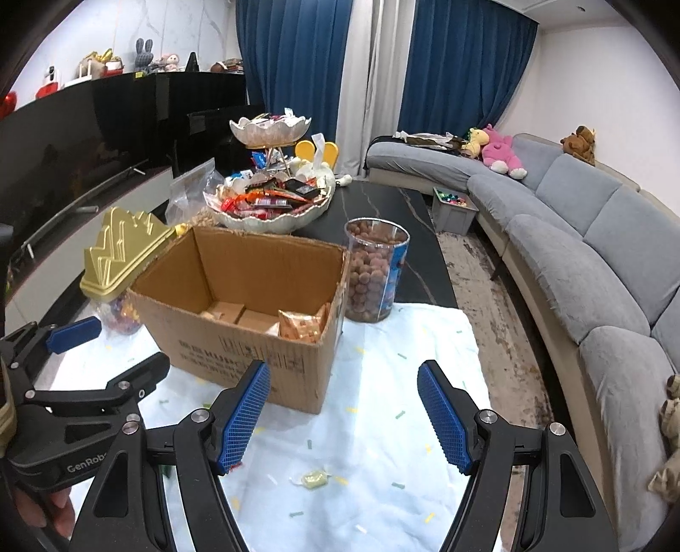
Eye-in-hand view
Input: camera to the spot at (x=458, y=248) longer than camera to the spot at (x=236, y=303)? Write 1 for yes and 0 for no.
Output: 1
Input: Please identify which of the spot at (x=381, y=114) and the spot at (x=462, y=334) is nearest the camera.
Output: spot at (x=462, y=334)
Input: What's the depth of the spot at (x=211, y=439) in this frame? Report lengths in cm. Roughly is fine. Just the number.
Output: 7
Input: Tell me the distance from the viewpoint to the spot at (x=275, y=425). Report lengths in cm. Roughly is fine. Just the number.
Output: 28
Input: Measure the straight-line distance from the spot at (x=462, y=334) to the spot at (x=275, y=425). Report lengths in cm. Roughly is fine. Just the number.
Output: 32
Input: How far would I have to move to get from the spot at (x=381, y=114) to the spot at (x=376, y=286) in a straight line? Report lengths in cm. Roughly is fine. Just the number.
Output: 240
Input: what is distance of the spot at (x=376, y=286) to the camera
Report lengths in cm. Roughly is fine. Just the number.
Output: 38
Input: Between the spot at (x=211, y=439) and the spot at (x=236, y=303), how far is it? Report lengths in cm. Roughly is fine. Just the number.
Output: 36
